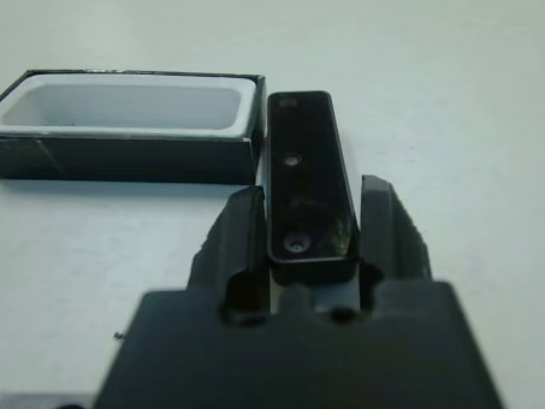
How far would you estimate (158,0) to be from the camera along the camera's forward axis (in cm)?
28.5

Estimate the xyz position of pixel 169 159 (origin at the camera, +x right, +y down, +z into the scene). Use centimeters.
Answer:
(-3.7, -1.6, 13.4)

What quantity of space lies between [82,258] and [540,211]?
15.8 cm

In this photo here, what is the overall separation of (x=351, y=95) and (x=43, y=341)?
6.21 inches

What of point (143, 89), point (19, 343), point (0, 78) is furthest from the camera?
point (0, 78)

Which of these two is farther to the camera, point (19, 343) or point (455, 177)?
point (455, 177)

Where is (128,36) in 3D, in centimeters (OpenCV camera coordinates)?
(-9.2, -10.8, 23.9)

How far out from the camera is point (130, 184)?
143 millimetres

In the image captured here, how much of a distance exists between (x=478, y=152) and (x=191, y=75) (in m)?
0.13

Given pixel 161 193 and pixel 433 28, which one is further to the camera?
pixel 433 28

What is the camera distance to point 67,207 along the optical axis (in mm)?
136

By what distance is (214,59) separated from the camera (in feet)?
0.70

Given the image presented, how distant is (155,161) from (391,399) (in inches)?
4.52

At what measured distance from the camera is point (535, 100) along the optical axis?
0.17 metres

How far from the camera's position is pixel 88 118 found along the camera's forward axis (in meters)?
0.17

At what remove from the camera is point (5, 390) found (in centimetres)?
9.3

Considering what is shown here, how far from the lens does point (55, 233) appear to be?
12.8cm

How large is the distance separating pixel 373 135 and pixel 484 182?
5.0cm

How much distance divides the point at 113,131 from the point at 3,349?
0.07 meters

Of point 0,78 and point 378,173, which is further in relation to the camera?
point 0,78

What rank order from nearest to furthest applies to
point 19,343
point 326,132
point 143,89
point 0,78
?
1. point 19,343
2. point 326,132
3. point 143,89
4. point 0,78

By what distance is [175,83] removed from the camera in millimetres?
154

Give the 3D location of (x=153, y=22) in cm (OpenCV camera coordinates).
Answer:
(-8.1, -12.6, 25.5)
